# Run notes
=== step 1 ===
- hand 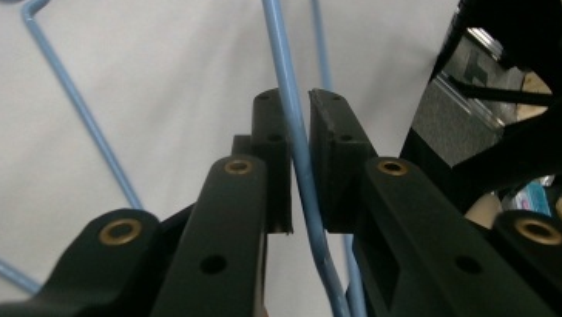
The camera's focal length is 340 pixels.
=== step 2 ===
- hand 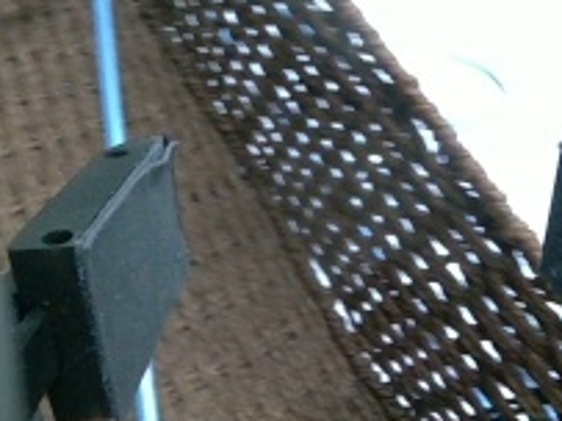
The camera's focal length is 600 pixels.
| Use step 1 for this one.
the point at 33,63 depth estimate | 16.9 centimeters |
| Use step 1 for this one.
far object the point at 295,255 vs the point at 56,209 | The point at 295,255 |
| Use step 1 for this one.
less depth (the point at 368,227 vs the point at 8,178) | The point at 368,227 |
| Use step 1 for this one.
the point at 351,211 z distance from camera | 8.9 centimeters |
